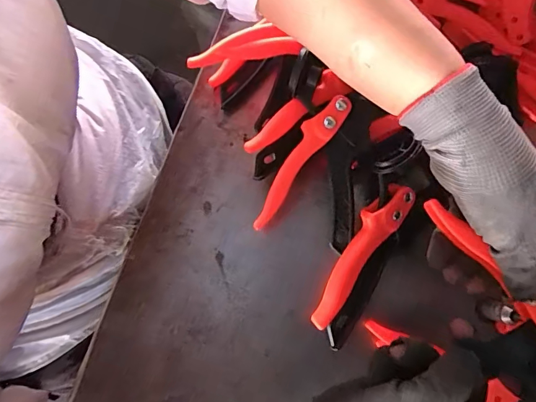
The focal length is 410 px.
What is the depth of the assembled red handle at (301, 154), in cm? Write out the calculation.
Edge pixels: (346, 96), (253, 223)
Real size ≈ 13.0 cm
Size in pixels = √((346 − 253)² + (223 − 96)²) = 157 px
Depth = focal length × real size / size in pixels = 410 × 13.0 / 157 = 33.9 cm
